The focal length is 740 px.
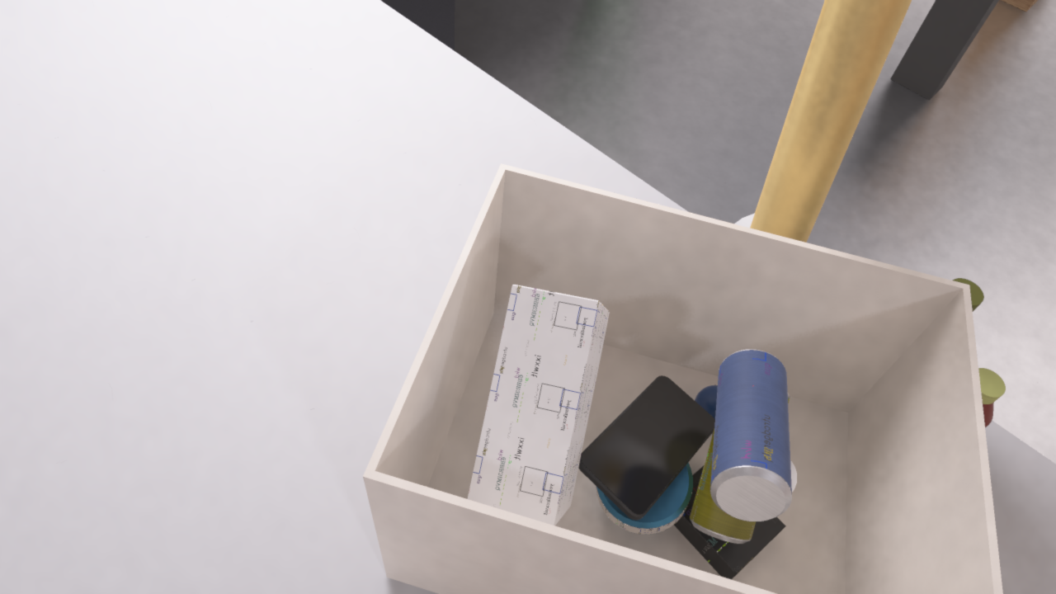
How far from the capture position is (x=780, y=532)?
69.5cm

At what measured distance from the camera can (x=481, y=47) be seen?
217.1cm

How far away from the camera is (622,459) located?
2.046 ft

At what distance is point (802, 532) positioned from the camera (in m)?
0.70

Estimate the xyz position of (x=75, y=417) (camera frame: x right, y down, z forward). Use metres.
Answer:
(-0.430, 0.114, 0.707)

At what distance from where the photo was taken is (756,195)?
1902 millimetres

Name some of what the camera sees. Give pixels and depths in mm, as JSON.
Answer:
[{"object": "can", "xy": [751, 437], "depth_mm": 511}, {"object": "phone", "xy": [647, 446], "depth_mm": 641}]

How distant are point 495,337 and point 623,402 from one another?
0.15 metres

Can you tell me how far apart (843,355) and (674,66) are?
5.462ft

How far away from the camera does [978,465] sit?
51.3 centimetres

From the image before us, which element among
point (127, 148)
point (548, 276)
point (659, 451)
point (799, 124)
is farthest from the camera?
point (127, 148)

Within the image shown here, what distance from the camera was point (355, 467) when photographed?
0.70 metres

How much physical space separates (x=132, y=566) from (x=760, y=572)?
0.55m

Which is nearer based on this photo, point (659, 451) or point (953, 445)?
point (953, 445)

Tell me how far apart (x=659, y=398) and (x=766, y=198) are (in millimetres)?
208

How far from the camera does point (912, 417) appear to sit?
2.064 feet

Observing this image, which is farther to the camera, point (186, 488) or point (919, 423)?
point (186, 488)

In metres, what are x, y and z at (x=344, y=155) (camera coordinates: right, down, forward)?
(-0.233, -0.180, 0.944)
